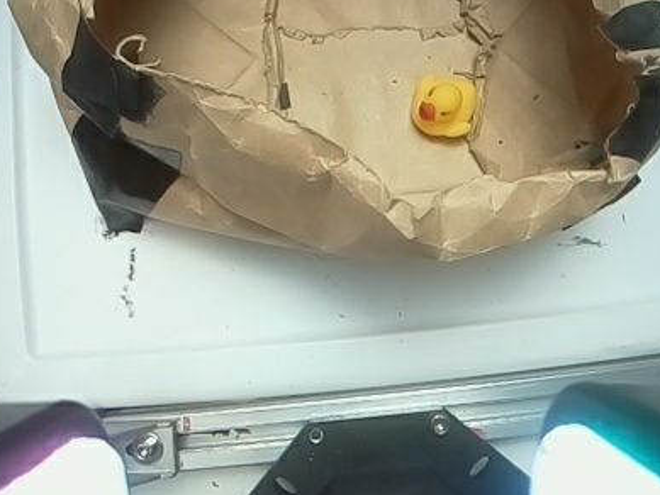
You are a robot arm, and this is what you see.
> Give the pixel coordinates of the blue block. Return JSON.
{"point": null}
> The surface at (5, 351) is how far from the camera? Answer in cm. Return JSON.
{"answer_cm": 29}
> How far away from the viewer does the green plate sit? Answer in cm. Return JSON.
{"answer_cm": null}
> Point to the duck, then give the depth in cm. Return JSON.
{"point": [440, 107], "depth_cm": 28}
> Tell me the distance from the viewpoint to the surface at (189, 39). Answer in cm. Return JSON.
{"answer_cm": 30}
